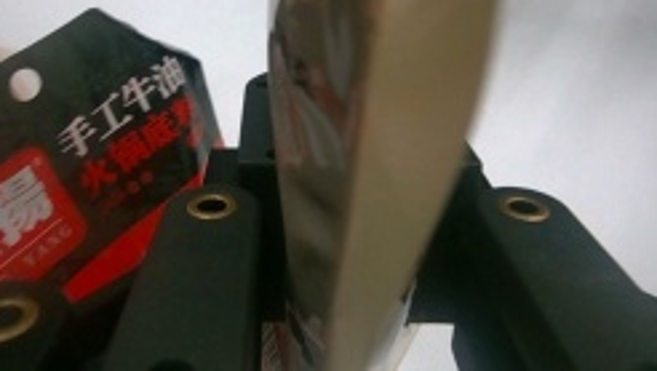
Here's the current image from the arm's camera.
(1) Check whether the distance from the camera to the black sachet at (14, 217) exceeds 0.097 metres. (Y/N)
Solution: Y.
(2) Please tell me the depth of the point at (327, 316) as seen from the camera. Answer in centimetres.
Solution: Estimated at 7.8 centimetres.
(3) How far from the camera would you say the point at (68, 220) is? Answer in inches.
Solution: It's roughly 6.1 inches from the lens.
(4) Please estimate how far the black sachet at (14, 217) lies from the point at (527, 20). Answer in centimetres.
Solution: Roughly 40.4 centimetres.
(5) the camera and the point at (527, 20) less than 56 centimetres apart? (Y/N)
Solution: Y.
